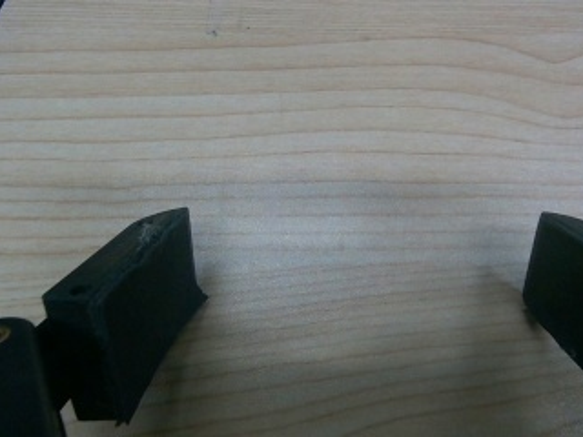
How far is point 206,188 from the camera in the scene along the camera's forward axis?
0.385 ft

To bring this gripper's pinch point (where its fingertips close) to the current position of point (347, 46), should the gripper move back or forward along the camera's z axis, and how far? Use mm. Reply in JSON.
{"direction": "forward", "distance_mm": 26}

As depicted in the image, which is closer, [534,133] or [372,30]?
[534,133]

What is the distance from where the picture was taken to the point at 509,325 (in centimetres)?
9.4

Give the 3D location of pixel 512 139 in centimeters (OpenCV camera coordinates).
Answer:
(6.9, -2.5, 11.8)

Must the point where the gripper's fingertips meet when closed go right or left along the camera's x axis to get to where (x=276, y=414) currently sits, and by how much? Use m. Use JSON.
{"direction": "left", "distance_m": 0.023}

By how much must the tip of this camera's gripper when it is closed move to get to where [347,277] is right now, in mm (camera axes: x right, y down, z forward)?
(-4, 8, -10)

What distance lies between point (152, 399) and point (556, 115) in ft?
0.467

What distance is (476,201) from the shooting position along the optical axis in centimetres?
10.9

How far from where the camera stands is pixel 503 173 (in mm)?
113

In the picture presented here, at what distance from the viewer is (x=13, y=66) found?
0.143 metres

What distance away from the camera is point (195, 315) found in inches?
3.98

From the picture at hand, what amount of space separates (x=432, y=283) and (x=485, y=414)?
0.032 metres

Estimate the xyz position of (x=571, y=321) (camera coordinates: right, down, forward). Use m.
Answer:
(0.055, 0.020, 0.073)

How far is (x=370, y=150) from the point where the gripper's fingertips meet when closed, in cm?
3.0

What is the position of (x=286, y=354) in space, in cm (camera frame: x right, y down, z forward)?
(-0.1, 3.3, 9.6)

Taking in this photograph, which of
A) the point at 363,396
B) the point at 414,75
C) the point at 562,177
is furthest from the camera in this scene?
the point at 414,75

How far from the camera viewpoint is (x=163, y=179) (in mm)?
120

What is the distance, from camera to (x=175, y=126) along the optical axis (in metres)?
0.128

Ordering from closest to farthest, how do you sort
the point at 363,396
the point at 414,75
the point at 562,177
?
the point at 363,396, the point at 562,177, the point at 414,75

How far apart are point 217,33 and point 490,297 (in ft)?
0.412

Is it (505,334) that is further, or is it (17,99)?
(17,99)

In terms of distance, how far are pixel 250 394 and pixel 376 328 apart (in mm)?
33

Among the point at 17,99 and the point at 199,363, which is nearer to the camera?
the point at 199,363

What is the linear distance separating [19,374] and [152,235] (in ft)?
0.099

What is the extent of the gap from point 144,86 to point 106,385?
10.2 cm

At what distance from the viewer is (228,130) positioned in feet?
0.413
